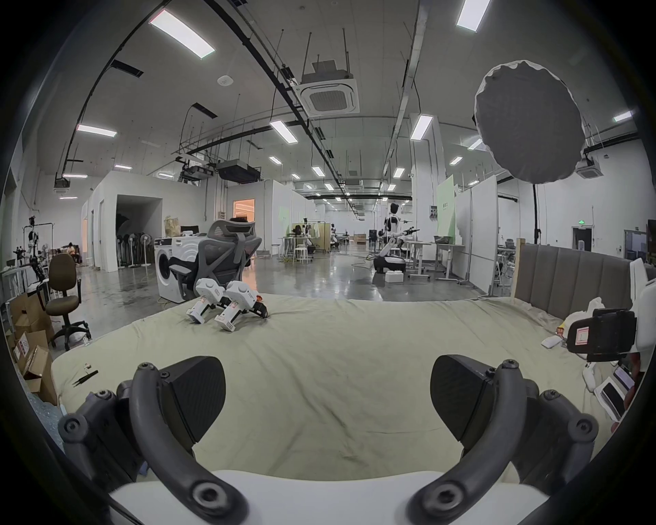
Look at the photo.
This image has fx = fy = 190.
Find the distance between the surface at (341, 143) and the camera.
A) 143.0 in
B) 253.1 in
B
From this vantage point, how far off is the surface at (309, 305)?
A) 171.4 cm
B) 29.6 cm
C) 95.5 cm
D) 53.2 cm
C
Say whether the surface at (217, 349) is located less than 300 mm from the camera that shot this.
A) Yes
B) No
B
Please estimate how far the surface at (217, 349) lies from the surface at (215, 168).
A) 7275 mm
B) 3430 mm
A
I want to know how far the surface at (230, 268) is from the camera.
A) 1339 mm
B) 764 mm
A
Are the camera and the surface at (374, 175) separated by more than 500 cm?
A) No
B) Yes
B
